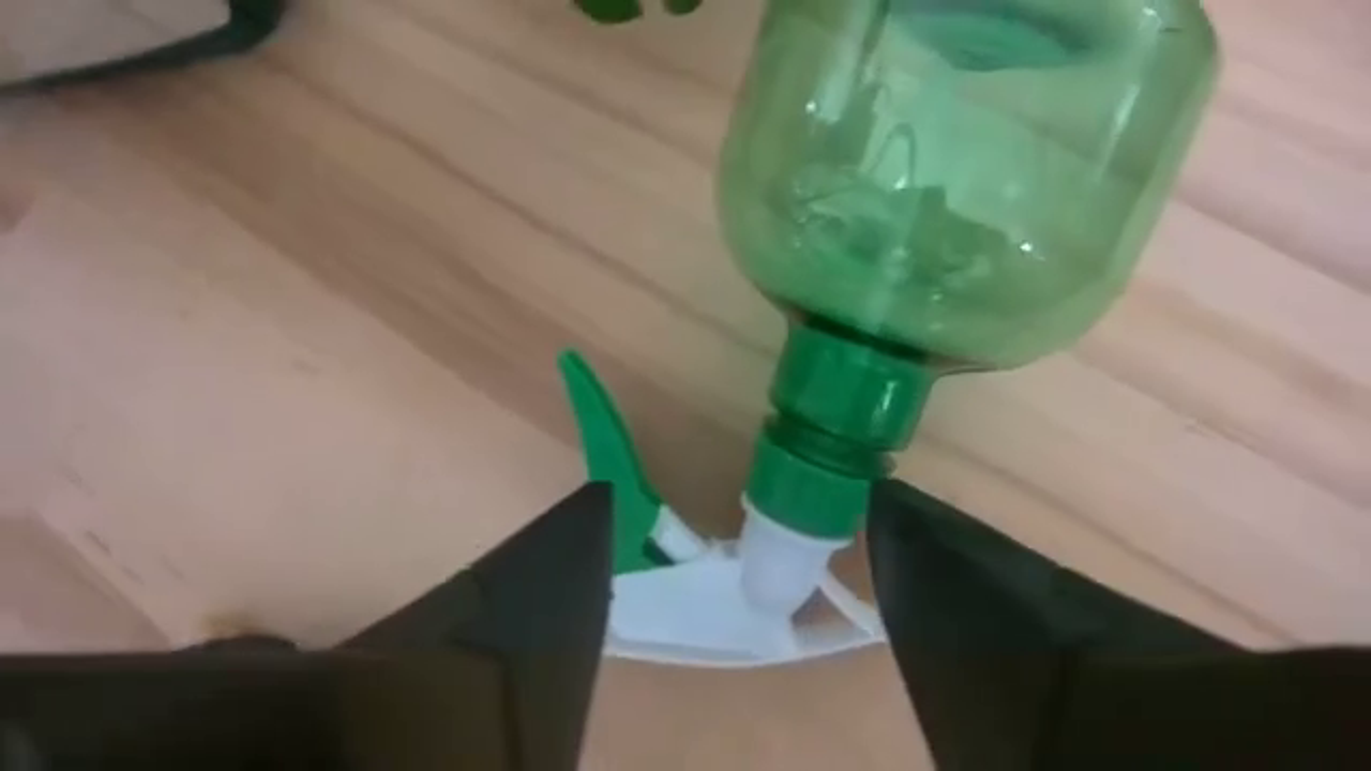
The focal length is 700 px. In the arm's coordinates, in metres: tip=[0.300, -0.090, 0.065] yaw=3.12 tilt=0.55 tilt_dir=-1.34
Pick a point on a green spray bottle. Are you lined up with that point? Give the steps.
Green spray bottle: at (965, 129)
Spot straight below the gripper: (758, 507)
Offset right in the image ≈ 0.040 m
Offset up in the image ≈ 0.067 m
Image right, in the arm's axes = (cos(yaw), sin(yaw)) = (cos(3.12), sin(3.12)) = (-1.000, 0.022)
Image up, in the arm's axes = (-sin(yaw), cos(yaw)) = (-0.022, -1.000)
Move = offset right · image right + offset up · image up = 0.040 · (-1.000, 0.022) + 0.067 · (-0.022, -1.000) = (-0.041, -0.066) m
Target = tip + move = (0.300, -0.090) + (-0.041, -0.066) = (0.259, -0.156) m
Distance to move = √((-0.041)² + (-0.066)²) = 0.078 m
Lined up (within 0.02 m)? 0.078 ≥ 0.02, so no
